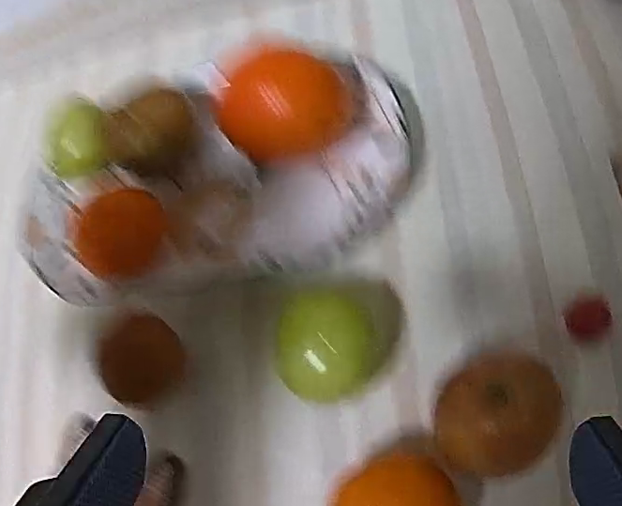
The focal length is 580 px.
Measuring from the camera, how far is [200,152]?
1.286ft

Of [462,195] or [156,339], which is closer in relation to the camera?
[156,339]

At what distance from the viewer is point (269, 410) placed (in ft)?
1.046

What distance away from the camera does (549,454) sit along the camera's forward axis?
27.0 cm

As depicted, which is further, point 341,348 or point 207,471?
point 207,471

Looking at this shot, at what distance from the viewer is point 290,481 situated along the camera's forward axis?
0.300 m

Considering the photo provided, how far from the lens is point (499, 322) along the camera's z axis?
0.305 meters

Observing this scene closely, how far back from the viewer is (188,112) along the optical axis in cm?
35.5

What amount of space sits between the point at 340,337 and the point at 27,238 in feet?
0.800

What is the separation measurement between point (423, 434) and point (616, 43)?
30.1 centimetres

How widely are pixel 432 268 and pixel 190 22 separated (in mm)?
300

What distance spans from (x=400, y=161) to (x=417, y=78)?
8.6 cm

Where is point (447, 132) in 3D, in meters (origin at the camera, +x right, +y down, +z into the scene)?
(0.086, -0.077, 0.359)

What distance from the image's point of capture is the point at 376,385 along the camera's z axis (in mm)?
309

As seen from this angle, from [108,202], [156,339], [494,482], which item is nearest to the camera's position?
[494,482]

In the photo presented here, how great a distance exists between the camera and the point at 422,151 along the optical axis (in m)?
0.358

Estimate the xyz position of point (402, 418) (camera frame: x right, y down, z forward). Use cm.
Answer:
(4.8, 8.8, 29.9)

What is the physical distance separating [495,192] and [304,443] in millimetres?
184

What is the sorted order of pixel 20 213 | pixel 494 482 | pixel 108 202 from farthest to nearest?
1. pixel 20 213
2. pixel 108 202
3. pixel 494 482

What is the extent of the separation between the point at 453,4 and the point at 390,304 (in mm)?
239

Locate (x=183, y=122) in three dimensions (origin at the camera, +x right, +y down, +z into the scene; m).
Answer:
(-0.081, -0.082, 0.353)

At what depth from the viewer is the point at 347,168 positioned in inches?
14.08

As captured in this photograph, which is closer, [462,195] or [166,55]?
[462,195]
